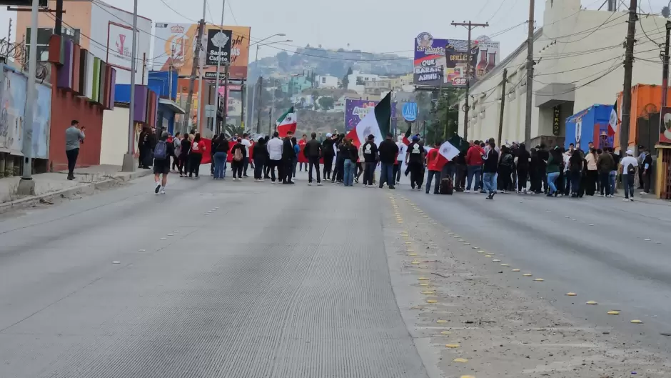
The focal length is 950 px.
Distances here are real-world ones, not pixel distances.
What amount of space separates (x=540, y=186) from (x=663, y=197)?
4.15 m

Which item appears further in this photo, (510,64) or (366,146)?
(510,64)

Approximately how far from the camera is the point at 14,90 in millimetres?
27703

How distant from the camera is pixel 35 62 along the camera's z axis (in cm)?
2212

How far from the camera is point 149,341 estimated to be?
748 cm

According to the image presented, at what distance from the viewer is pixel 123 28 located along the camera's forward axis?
73188 mm

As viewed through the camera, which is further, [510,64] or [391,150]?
[510,64]

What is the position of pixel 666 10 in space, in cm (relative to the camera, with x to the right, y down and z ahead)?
(2118, -1142, 6103)

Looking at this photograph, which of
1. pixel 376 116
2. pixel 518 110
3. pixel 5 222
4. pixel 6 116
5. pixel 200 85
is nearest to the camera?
pixel 5 222

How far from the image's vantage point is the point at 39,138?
2961cm

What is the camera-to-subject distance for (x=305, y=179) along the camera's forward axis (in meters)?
35.3

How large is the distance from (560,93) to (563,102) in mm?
2326

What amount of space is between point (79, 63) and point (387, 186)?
11725mm

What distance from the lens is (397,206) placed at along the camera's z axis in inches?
888

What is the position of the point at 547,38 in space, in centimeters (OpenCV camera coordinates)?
(1426, -1010, 6425)

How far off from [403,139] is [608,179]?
7.33m

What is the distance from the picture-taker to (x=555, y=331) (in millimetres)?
8148

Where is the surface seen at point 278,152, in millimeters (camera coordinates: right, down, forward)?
(-1902, -1205, 31547)

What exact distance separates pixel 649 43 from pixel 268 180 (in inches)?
1518

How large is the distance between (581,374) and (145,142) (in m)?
31.8

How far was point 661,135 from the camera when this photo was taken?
1314 inches

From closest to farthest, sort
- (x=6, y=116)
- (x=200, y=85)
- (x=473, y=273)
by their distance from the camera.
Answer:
(x=473, y=273) → (x=6, y=116) → (x=200, y=85)
